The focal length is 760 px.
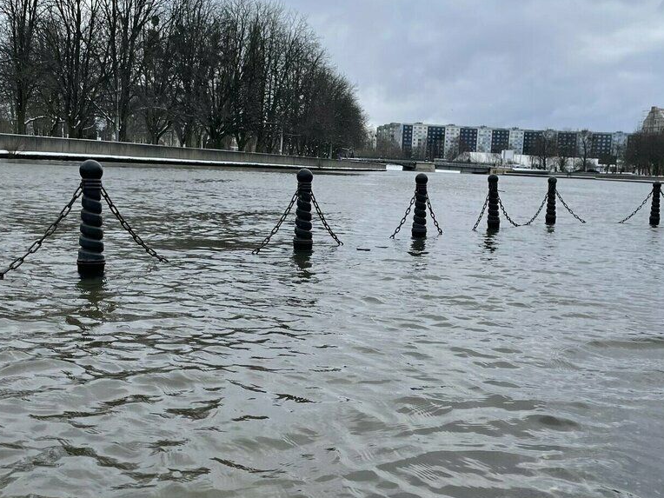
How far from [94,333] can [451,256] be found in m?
7.20

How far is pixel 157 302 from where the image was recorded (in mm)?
7475

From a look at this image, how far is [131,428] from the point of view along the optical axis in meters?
4.09

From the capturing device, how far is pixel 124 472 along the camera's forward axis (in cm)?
354

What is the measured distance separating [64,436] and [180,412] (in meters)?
0.67

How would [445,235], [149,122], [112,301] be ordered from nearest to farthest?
[112,301] < [445,235] < [149,122]

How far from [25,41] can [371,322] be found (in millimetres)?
46543

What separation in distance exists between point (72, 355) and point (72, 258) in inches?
188

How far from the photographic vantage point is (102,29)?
55701mm

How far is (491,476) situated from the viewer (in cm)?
365

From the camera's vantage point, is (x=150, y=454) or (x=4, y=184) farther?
(x=4, y=184)

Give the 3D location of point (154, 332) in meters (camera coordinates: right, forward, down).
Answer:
(-1.44, 6.21, 0.68)

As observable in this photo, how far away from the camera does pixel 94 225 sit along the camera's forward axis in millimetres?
8450

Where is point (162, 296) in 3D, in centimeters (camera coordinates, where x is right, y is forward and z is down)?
(-172, 775, 48)

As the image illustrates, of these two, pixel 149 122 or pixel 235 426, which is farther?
pixel 149 122

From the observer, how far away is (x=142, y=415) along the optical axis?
4279 mm

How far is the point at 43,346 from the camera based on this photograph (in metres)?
5.60

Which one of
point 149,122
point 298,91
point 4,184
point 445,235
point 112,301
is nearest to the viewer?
point 112,301

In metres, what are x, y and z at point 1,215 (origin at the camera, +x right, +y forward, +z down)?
(-6.11, 14.23, -0.61)

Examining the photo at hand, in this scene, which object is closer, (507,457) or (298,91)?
(507,457)

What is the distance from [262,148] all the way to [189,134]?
16411 mm

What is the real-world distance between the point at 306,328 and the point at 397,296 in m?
1.96

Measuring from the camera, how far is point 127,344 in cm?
579
